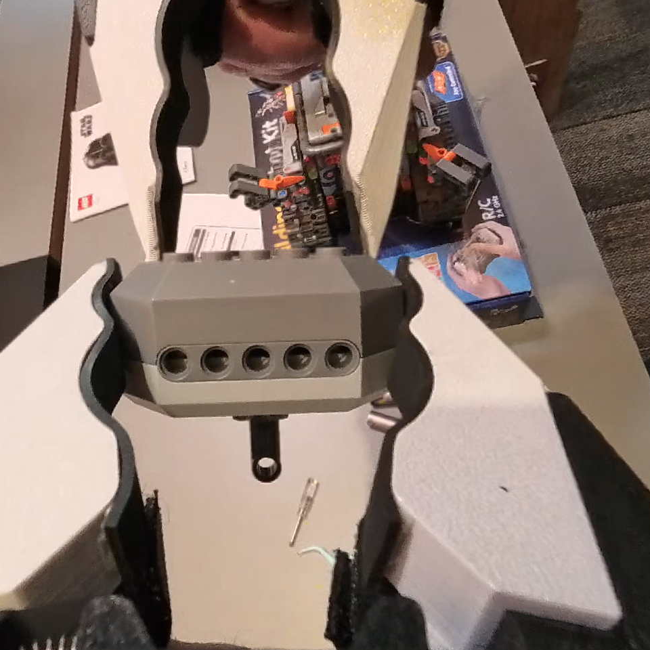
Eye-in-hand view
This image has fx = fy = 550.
- nearer item, point (647, 15) vs the table at (3, 105): the table at (3, 105)
- relative depth point (103, 147) wrt point (99, 499): 641 mm
- point (143, 426) or point (141, 525) farther away: point (143, 426)
- point (179, 93) depth value: 146 mm
- depth to point (338, 593): 409 mm
- line length point (179, 93) to point (143, 426): 461 mm
- direct distance point (647, 15)–the table at (3, 105): 1625 mm
